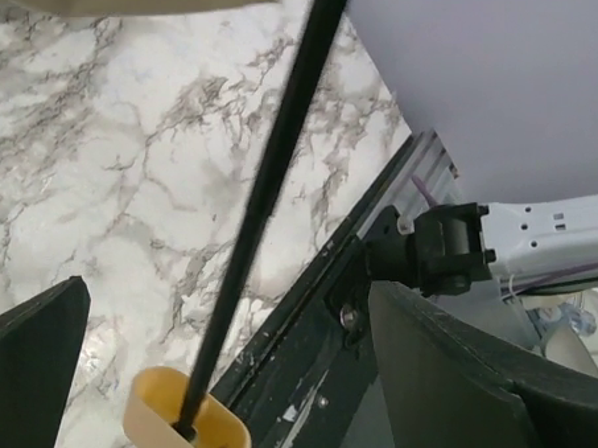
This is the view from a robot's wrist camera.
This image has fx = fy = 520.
### In a Ken Burns effect going from the handle seen at (185, 432) to the shaft seen at (277, 156), does the view drift left or right?
A) right
B) left
A) right

### Suppose something hits the shaft seen at (277, 156) on the side next to the handle seen at (185, 432). Does the shaft seen at (277, 156) move right or left in the image?
A) right
B) left
A) right

